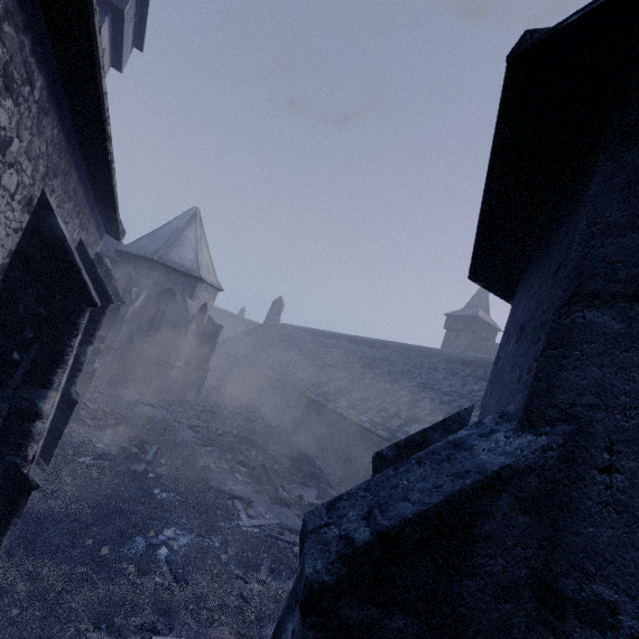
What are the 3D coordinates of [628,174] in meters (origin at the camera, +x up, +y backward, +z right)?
(0.82, -2.14, 1.76)

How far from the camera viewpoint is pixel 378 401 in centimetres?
2114

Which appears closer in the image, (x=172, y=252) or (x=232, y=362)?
(x=172, y=252)

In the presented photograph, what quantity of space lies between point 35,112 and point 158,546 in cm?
840

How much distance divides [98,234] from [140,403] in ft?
33.9

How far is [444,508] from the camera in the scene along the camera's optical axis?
1722mm

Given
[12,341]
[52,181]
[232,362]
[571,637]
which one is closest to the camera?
[571,637]

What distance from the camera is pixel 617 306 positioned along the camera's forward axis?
193cm

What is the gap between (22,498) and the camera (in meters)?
4.47

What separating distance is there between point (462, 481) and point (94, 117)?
5.21 metres

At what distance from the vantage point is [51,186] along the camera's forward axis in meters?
4.73

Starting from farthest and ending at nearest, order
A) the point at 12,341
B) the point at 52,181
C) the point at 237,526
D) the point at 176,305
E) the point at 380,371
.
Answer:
the point at 380,371
the point at 176,305
the point at 237,526
the point at 52,181
the point at 12,341

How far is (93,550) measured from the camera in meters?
6.56

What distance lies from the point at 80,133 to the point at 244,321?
63.2 meters

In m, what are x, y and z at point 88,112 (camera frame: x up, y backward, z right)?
(2.39, -4.16, -2.70)

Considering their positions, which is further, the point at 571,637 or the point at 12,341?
the point at 12,341

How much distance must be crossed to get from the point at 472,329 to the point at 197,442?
30769 mm

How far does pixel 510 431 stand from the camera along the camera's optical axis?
2.13 m

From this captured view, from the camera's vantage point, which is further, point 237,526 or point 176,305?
point 176,305

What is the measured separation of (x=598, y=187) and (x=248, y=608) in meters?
8.22

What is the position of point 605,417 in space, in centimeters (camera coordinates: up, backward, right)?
(-48, -179, 139)

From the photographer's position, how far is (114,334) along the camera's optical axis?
18.8 metres

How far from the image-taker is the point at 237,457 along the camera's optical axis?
14.3 meters
